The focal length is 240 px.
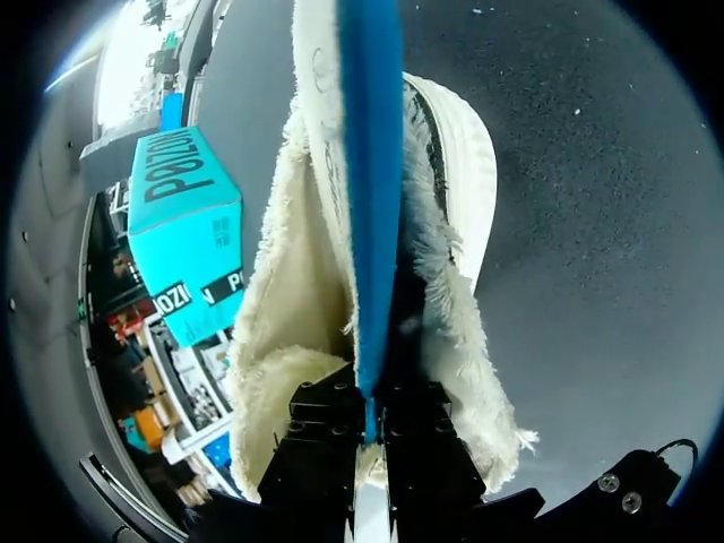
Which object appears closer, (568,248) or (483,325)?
(568,248)

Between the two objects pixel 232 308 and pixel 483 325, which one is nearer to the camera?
pixel 483 325

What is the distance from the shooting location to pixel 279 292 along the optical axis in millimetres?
107

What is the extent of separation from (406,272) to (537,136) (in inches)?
3.12

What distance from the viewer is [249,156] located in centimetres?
21.7

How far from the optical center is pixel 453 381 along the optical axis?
82 millimetres

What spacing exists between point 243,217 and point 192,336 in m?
0.258

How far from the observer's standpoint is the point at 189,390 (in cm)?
146.3

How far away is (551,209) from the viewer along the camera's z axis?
7.3 cm

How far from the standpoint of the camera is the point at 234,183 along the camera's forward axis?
26.4 cm

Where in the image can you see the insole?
[372,170]

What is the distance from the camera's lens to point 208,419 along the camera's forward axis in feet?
4.581

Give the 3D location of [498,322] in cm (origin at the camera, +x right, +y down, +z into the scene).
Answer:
(6.5, 2.3, 10.7)

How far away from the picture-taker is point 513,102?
0.064m

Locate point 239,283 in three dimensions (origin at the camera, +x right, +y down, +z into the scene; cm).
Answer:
(-21.9, 0.8, 36.1)

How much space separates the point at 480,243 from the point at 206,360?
234.4 cm

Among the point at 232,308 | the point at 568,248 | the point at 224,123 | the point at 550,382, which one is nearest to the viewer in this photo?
the point at 568,248

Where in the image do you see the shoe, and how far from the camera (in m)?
[458, 170], 0.085 m

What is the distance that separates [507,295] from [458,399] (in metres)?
0.053

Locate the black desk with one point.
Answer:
[588,225]
